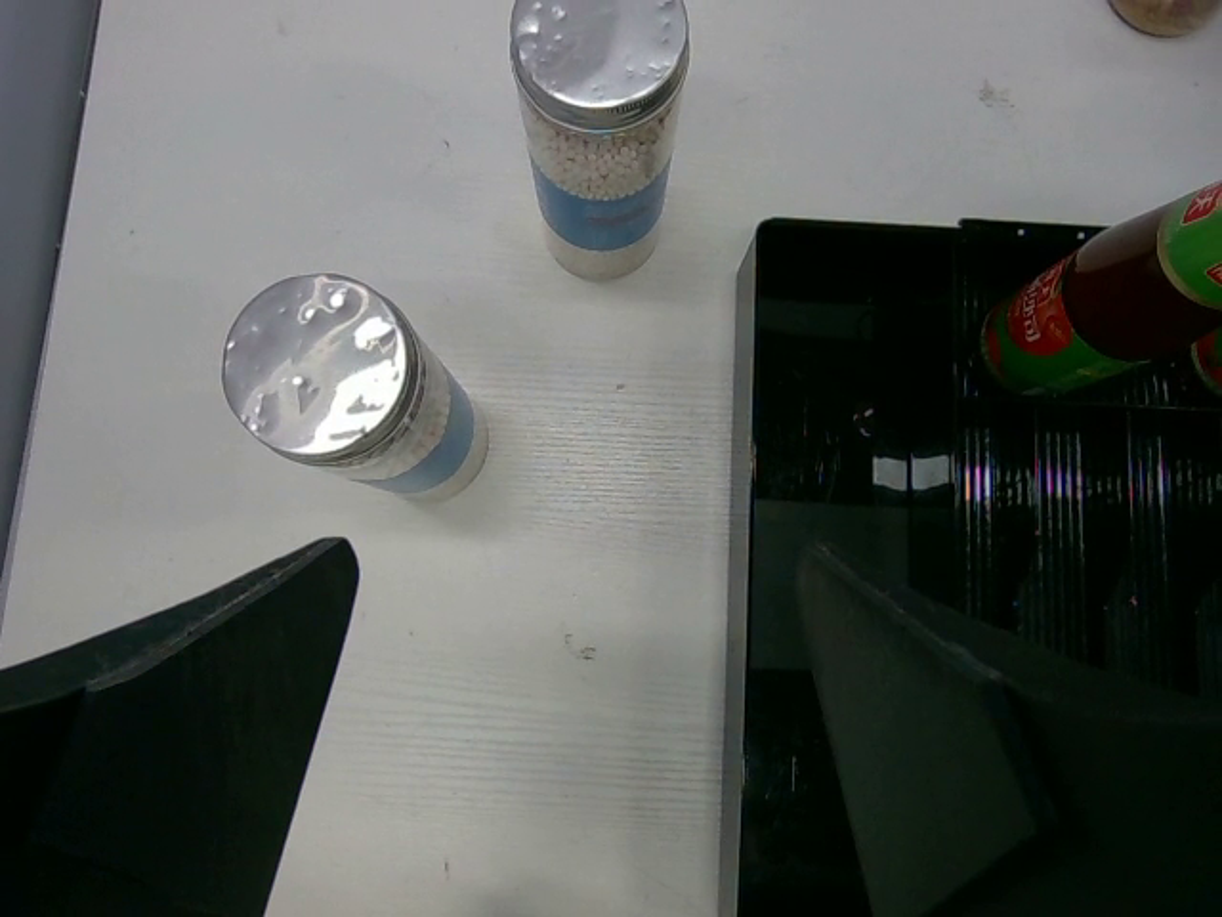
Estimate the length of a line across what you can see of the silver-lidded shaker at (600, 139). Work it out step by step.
Physical size ≈ 5.2 cm
Opposite edges: (527, 139), (673, 139)
Size in the image = 673 − 527 = 146 px
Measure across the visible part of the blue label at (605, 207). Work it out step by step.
Physical size ≈ 5.1 cm
Opposite edges: (541, 207), (661, 207)
Size in the image = 661 − 541 = 120 px
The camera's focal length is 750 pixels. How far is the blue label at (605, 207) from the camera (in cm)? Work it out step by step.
Depth = focal length × physical size / size in the image = 750 × 5.1 / 120 = 31.9 cm
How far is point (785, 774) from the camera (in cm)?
34.3
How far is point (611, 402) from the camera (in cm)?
37.0
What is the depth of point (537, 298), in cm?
37.7
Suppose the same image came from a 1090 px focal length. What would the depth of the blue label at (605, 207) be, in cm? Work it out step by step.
Depth = focal length × physical size / size in the image = 1090 × 5.1 / 120 = 46.3 cm
